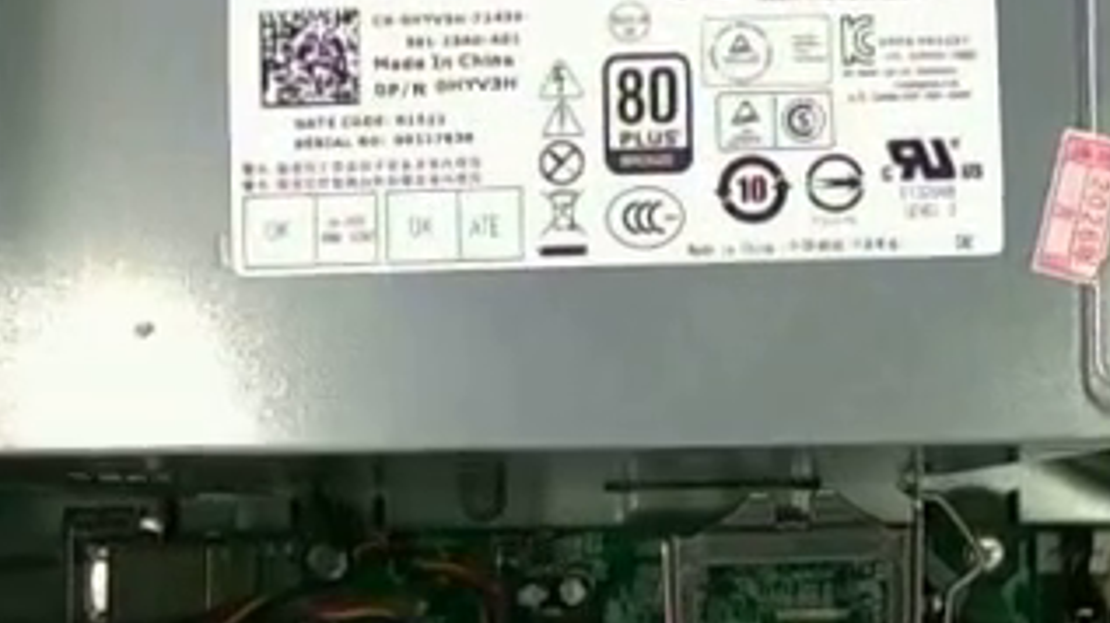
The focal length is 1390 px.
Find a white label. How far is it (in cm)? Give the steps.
Position in the image: (695, 54)
Opposite edges: (230, 69), (997, 47)
Apparent span = sqrt((997 - 230)**2 + (69 - 47)**2) = 767 px
Physical span ~ 7.7 cm
Depth = focal length * physical span / apparent span = 1390 * 7.7 / 767 = 14.0 cm
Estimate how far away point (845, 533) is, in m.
0.280
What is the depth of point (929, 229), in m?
0.139
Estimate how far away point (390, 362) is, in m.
0.139
